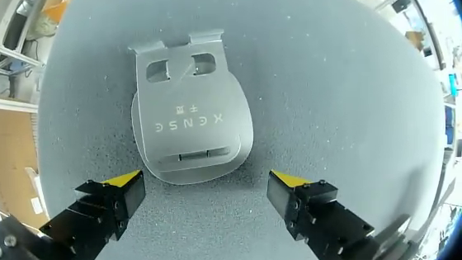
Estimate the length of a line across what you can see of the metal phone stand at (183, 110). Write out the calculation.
Actual size ≈ 8.5 cm
Edges: (132, 121), (245, 98)
Apparent size = √((245 - 132)² + (121 - 98)²) = 115 px
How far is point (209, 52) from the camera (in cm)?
10.7
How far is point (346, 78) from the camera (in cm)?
12.9
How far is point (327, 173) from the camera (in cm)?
12.2
